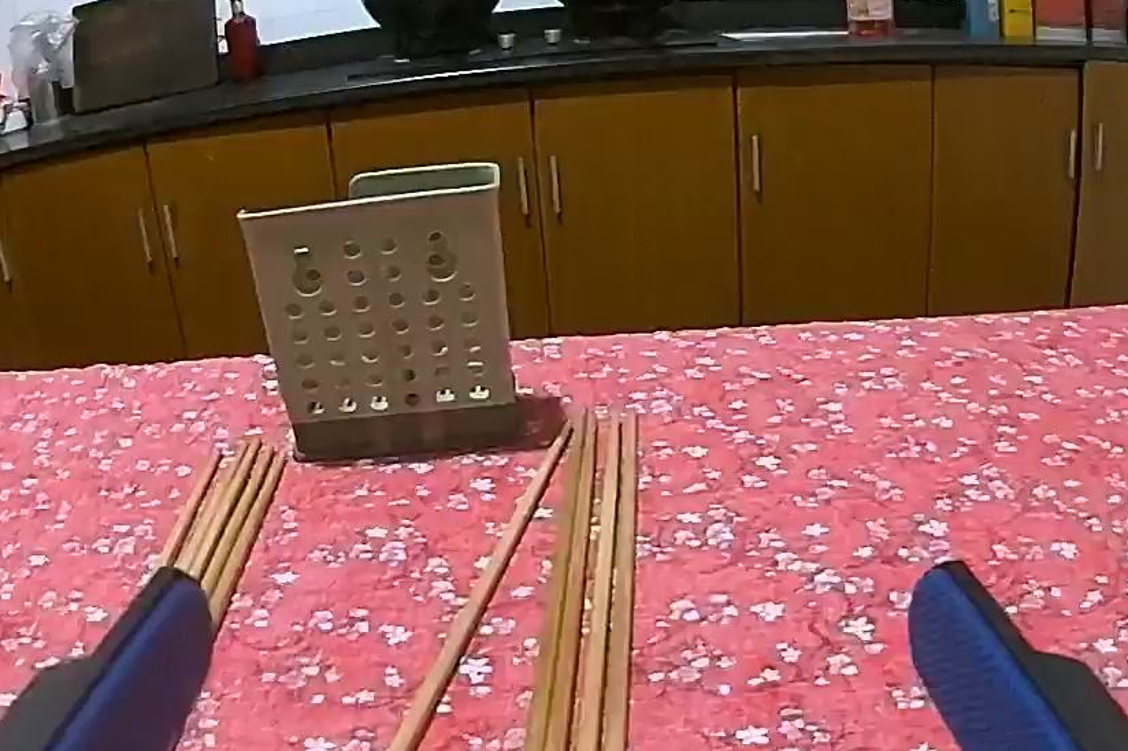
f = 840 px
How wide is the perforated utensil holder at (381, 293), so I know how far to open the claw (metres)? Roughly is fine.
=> Approximately 0.13 metres.
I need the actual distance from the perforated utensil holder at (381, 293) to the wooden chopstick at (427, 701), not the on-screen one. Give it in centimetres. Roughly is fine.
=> roughly 22 centimetres
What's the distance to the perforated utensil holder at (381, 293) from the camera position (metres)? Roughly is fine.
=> Around 0.42 metres.
